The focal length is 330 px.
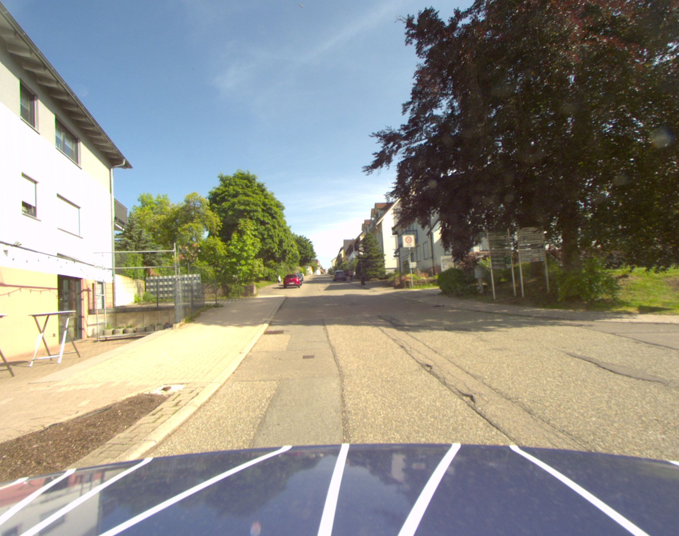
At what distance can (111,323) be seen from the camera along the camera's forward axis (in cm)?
1359

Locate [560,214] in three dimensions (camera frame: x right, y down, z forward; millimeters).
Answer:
(6118, -1476, 8984)

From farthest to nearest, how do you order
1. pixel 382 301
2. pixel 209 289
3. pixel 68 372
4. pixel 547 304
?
pixel 209 289 → pixel 382 301 → pixel 547 304 → pixel 68 372

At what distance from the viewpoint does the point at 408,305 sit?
1461 cm

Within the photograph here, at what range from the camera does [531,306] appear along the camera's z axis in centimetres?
1149

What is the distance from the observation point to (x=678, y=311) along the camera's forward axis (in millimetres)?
9455

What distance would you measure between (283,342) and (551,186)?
336 inches

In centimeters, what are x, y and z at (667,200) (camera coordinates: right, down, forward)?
(852, -174, 841)

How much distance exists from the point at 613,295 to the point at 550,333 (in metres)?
4.63

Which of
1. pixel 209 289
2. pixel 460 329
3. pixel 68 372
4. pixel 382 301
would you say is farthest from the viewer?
pixel 209 289

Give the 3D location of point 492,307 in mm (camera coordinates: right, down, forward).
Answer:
(5627, 1475, 11863)

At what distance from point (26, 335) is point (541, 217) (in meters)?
16.6

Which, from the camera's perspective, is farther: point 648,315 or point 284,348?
point 648,315

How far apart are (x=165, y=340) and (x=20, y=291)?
485cm

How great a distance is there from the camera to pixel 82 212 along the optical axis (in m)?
13.7

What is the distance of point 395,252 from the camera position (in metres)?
37.2

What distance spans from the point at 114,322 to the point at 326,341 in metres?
10.6

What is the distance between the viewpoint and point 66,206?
1271cm

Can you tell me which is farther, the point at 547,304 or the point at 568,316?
the point at 547,304

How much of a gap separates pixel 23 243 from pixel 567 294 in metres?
17.6

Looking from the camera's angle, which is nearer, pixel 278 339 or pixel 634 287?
pixel 278 339

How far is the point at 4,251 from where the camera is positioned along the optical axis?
891 cm

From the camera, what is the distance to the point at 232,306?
16.7 meters
